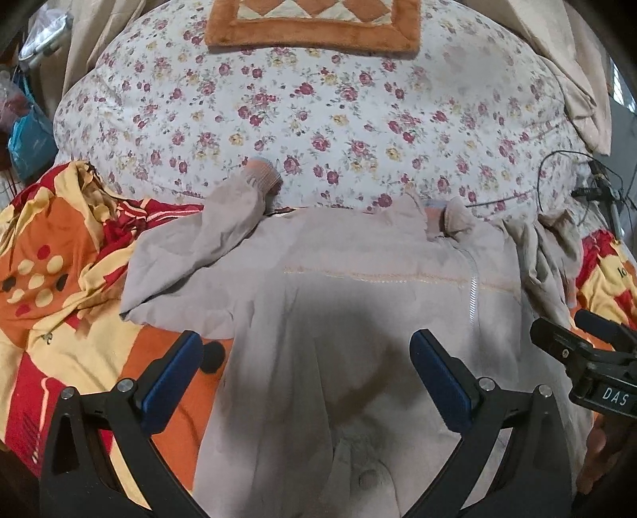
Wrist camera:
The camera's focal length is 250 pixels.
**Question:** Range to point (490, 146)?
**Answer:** approx. 0.352 metres

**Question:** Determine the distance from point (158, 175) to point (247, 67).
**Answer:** approx. 0.256 metres

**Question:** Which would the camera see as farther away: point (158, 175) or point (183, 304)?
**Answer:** point (158, 175)

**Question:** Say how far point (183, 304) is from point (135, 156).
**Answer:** approx. 0.371 metres

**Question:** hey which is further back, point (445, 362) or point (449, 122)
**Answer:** point (449, 122)

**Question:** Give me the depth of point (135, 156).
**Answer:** approx. 0.365 metres

